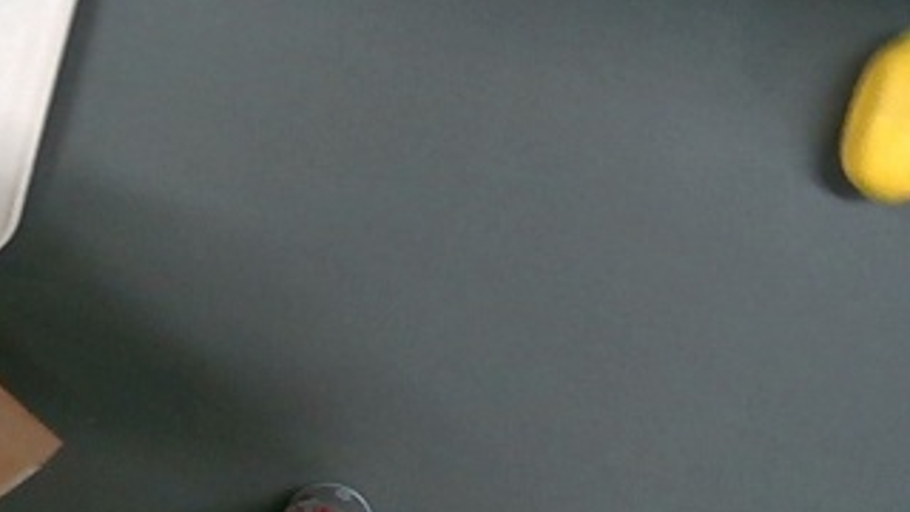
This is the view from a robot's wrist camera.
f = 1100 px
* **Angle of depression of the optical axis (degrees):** 81
